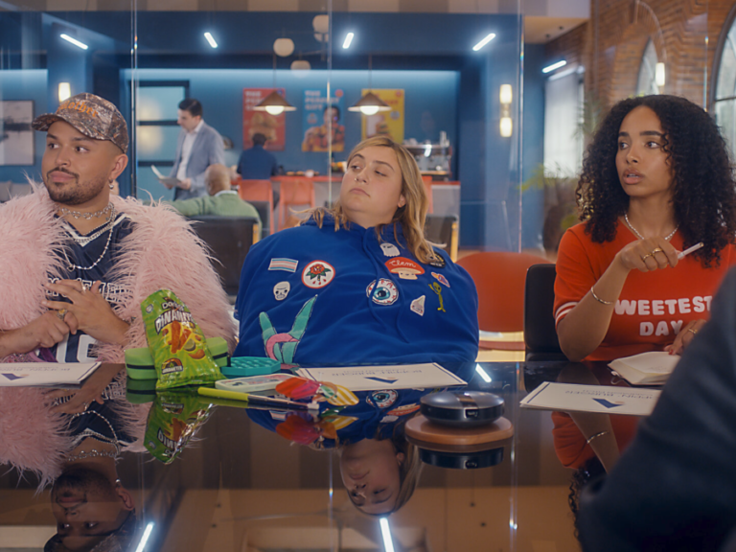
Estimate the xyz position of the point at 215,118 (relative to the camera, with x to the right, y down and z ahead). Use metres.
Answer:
(-1.33, -1.37, 6.15)

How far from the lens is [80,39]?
19.6ft

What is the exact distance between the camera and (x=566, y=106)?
9.89 metres

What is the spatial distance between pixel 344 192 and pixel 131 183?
4569mm

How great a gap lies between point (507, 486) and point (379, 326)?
41.1 inches

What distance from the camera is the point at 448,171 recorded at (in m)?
7.47

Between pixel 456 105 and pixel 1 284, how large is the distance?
5864 millimetres

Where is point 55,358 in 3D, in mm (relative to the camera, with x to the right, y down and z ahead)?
(-784, 208, 1770)

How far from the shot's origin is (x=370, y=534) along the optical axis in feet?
2.15

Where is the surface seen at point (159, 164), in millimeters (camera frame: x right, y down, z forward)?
(-1854, -993, 6281)

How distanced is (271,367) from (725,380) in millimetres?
1056

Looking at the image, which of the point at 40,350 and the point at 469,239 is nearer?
the point at 40,350

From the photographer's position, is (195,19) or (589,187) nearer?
(589,187)

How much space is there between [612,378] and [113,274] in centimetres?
129

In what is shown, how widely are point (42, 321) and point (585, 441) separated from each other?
132 cm

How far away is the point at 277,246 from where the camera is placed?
204 cm

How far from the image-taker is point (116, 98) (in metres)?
6.07

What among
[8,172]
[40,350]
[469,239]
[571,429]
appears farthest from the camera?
[469,239]

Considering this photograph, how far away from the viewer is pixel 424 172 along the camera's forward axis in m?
7.75

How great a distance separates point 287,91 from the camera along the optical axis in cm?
630

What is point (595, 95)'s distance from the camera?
8887mm

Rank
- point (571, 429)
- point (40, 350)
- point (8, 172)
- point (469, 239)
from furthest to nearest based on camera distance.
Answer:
point (469, 239) > point (8, 172) > point (40, 350) > point (571, 429)

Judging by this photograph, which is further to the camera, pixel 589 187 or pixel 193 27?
pixel 193 27
